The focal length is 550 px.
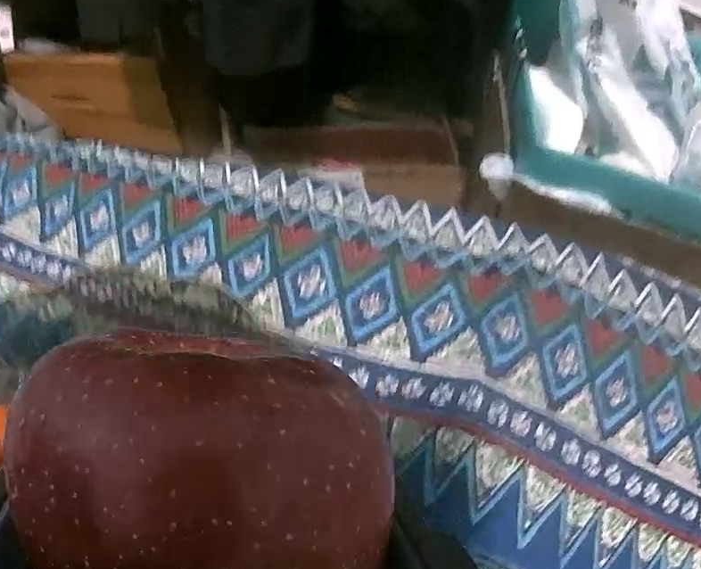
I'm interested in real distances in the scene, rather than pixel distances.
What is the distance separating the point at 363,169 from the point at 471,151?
0.136m

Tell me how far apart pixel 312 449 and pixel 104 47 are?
0.828m

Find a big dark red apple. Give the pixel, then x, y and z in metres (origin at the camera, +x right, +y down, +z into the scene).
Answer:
(201, 502), at (-0.019, 0.030, 0.068)

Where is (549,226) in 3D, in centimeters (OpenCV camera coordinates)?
(17.1, -5.1, 44.4)

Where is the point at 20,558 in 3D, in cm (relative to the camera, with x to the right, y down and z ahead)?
(-5.9, 5.2, 8.0)

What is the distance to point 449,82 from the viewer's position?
629mm

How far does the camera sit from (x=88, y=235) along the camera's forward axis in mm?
315

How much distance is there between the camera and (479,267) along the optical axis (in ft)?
0.934

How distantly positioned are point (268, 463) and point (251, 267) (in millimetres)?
233

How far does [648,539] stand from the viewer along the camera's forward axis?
8.73 inches

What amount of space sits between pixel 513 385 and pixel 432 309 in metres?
0.057

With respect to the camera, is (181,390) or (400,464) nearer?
(181,390)

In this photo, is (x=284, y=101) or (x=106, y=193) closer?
(x=106, y=193)

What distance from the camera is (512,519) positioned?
21.5 cm

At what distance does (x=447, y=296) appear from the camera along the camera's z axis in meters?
0.281

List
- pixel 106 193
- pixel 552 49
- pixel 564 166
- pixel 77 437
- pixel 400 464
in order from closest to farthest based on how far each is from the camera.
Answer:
pixel 77 437 < pixel 400 464 < pixel 106 193 < pixel 564 166 < pixel 552 49

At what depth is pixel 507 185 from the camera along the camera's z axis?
1.424ft

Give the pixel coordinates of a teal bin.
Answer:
[664,190]

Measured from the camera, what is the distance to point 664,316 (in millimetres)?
272
